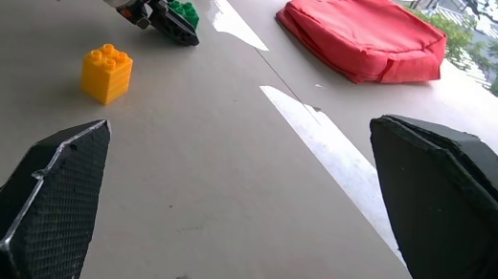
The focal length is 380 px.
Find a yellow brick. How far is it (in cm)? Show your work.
Location: (106, 67)
Edge pixels: (91, 94), (121, 52)
Size in the image = sqrt((121 - 91)**2 + (94 - 52)**2) = 52 px
True size ~ 4.8 cm
Depth = focal length * true size / size in the image = 380 * 4.8 / 52 = 35.1 cm
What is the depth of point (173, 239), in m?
0.263
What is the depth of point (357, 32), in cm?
58.1
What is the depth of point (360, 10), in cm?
65.3
